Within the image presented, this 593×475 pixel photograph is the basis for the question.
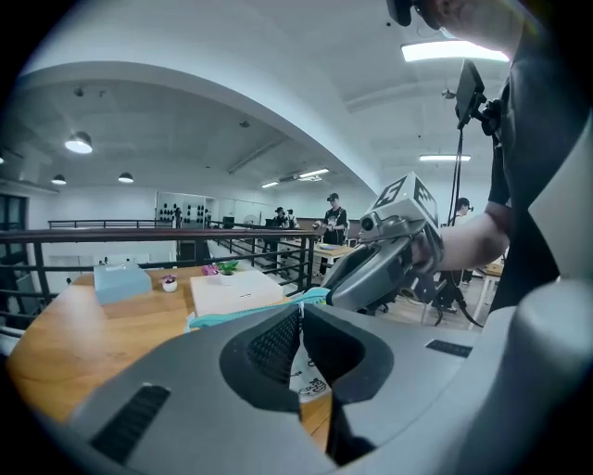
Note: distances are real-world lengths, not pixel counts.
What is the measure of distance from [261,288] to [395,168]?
523.9cm

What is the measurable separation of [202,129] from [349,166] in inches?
151.81

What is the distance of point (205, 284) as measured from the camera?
458 mm

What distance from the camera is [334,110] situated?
179.3cm

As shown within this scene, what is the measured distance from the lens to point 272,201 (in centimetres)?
696.1

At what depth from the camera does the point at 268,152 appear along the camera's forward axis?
159.60 inches

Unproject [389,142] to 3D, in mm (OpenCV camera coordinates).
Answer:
(2368, -2397, 2817)

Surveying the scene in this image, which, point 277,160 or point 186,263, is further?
point 277,160

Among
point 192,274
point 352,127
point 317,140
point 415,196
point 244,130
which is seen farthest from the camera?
point 244,130

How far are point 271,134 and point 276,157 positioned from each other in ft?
4.177

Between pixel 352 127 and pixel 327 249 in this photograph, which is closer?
pixel 327 249

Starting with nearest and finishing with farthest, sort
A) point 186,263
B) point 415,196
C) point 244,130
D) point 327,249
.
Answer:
point 415,196
point 186,263
point 327,249
point 244,130

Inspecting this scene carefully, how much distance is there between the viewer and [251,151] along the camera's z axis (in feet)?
13.774

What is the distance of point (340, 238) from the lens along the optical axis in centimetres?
242.0

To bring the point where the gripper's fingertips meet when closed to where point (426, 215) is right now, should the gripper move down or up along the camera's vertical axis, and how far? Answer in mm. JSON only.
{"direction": "up", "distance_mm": 75}

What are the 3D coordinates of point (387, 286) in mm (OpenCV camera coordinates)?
(86, 48, 115)

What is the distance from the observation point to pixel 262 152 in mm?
4027

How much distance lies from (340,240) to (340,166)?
130.8cm

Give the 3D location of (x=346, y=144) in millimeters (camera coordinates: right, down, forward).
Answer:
(886, -1634, 2166)

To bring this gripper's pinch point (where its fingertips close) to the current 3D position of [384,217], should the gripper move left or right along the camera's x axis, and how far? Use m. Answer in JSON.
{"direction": "right", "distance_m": 0.109}

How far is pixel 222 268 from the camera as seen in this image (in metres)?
0.459

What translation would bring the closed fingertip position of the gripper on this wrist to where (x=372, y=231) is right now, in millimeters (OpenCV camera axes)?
(95, -59, 70)

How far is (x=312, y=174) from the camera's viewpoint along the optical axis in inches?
181.11

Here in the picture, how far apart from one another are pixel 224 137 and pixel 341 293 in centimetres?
480.2

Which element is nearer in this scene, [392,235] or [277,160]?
[392,235]

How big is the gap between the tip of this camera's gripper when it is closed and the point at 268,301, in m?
0.452

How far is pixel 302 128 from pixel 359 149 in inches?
71.20
